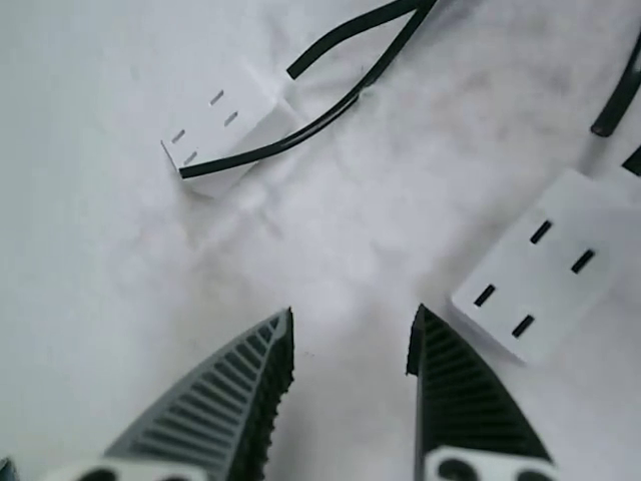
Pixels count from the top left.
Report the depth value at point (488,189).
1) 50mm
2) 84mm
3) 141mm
3
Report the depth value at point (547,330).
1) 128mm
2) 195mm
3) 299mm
1
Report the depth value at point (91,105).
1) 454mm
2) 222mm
2
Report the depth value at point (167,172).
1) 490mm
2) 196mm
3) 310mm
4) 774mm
2
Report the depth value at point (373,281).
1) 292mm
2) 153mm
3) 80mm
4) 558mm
2
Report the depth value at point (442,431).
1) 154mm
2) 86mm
2
